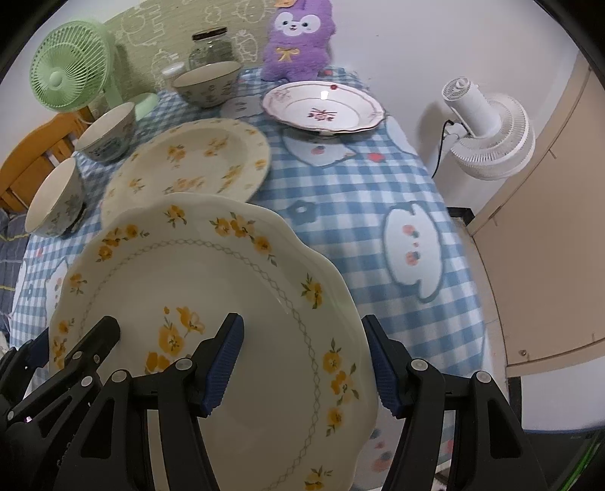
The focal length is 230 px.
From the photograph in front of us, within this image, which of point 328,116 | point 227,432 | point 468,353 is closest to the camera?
point 227,432

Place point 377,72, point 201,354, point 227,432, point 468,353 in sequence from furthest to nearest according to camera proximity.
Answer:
1. point 377,72
2. point 468,353
3. point 227,432
4. point 201,354

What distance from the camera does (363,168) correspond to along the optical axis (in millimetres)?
256

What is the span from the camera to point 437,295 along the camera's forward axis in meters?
0.190

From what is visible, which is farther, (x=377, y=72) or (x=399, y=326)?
(x=377, y=72)

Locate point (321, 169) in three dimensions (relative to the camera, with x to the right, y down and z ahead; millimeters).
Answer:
(23, -103, 251)

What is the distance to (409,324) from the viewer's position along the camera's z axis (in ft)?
0.588

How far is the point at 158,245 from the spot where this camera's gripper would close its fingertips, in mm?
104

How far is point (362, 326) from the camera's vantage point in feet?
0.321

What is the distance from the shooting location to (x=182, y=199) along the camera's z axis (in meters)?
0.123

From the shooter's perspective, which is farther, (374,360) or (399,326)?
(399,326)

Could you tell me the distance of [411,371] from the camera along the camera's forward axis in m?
0.068

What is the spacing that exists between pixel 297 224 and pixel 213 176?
0.113 metres

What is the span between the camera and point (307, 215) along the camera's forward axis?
22.2 cm

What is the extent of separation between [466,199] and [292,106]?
3.684 feet

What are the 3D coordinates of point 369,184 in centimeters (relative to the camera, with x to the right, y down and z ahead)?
(7.6, -8.3, 24.3)

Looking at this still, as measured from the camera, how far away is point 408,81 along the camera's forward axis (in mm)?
453

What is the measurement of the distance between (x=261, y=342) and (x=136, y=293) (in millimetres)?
92

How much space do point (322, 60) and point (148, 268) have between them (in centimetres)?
46.2

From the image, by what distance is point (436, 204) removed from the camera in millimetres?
238

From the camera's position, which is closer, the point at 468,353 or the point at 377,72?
the point at 468,353

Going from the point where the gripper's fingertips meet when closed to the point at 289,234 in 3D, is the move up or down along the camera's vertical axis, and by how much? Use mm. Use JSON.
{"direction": "up", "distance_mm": 49}

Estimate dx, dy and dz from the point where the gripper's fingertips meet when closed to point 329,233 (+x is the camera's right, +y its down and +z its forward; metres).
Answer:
(0.026, -0.061, 0.085)

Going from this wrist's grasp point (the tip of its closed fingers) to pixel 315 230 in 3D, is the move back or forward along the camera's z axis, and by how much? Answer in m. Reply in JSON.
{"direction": "forward", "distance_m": 0.085}

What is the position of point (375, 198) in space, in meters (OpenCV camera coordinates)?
(0.079, -0.065, 0.234)

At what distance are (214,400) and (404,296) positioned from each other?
173 mm

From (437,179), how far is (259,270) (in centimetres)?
101.6
